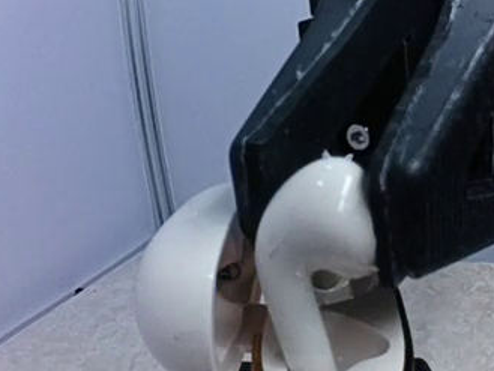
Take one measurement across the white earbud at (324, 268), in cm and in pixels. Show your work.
Real span ~ 1.4 cm
Endpoints: (257, 268), (376, 268)
Span in pixels = 376 - 257 = 119 px
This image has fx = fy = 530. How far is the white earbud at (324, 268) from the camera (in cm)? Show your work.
Depth = focal length * real span / span in pixels = 530 * 1.4 / 119 = 6.2 cm
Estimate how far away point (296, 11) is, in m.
0.813
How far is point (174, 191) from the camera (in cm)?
97.8
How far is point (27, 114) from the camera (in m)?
0.701
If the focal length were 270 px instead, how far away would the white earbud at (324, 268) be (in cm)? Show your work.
Depth = focal length * real span / span in pixels = 270 * 1.4 / 119 = 3.2 cm
